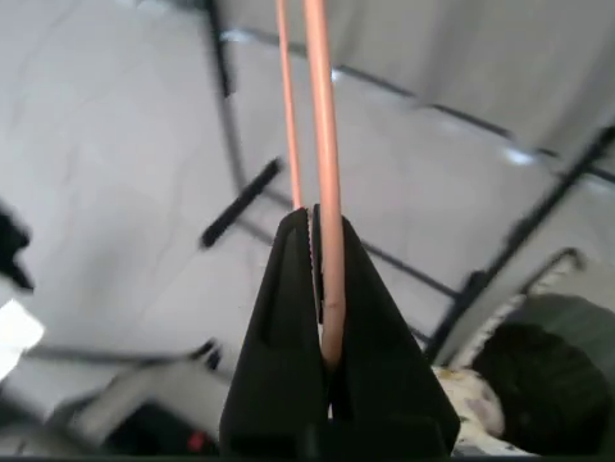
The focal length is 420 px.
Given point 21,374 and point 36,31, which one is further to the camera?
point 36,31

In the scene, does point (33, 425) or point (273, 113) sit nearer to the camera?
point (33, 425)

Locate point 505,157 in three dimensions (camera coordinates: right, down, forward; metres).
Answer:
(0.694, -0.261, 1.514)

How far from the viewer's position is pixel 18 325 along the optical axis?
111.6 centimetres

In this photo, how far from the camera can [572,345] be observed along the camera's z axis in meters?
1.03

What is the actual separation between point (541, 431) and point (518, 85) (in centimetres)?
105.3

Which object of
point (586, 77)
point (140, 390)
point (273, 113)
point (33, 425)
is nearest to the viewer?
point (33, 425)

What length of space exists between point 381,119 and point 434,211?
1.388ft

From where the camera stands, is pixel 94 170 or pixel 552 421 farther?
pixel 94 170

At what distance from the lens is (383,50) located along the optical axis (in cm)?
159.1

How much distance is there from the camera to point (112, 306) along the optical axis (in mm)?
1162

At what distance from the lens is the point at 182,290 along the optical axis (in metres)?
1.20

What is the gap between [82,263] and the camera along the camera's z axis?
1.22m

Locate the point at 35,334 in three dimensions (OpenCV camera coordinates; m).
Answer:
(-0.773, 0.293, 1.111)

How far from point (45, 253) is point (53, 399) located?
1.481 ft

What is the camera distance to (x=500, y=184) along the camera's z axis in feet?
4.78

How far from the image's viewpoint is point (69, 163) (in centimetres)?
141.1

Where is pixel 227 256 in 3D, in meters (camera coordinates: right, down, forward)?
(-0.250, 0.077, 1.267)

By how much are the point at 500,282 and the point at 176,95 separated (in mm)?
1326

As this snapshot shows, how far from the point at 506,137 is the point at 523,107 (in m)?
0.12

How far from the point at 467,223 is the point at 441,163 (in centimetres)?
24.6

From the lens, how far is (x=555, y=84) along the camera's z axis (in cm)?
134.4

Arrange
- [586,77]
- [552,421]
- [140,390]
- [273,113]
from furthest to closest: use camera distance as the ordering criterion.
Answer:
[273,113]
[586,77]
[552,421]
[140,390]
